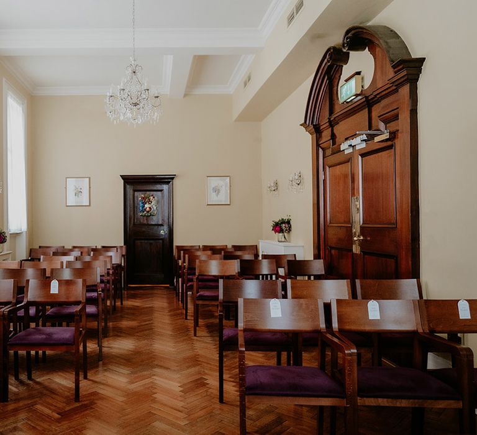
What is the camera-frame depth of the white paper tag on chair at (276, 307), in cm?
277.5
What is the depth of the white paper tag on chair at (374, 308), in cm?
272.5
